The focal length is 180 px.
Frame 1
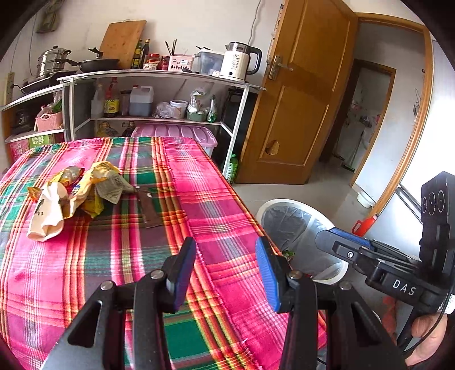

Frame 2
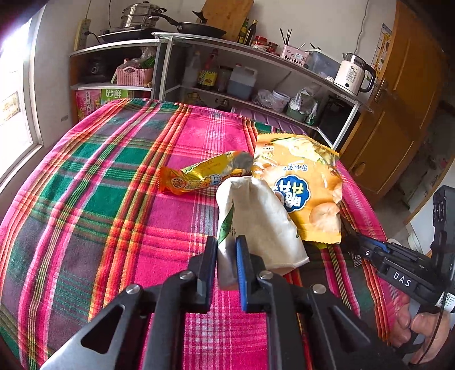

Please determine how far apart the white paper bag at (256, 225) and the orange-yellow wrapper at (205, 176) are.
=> 68mm.
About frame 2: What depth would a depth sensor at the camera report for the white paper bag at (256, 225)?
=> 135mm.
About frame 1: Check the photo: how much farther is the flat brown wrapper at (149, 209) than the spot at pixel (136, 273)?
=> 79mm.
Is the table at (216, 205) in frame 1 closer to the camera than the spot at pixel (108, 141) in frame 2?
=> No.
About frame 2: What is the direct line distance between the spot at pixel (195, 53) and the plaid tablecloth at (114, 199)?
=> 1088mm.
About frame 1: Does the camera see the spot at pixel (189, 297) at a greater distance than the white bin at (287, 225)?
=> No.
